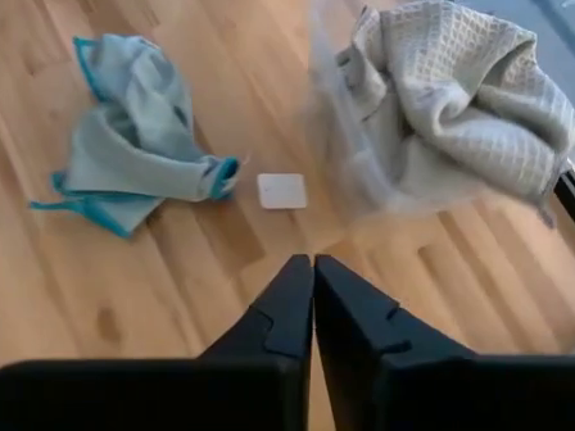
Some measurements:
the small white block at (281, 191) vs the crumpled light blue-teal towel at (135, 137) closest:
the crumpled light blue-teal towel
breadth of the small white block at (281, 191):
4.8 centimetres
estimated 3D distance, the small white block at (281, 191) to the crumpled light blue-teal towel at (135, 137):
15.0 centimetres
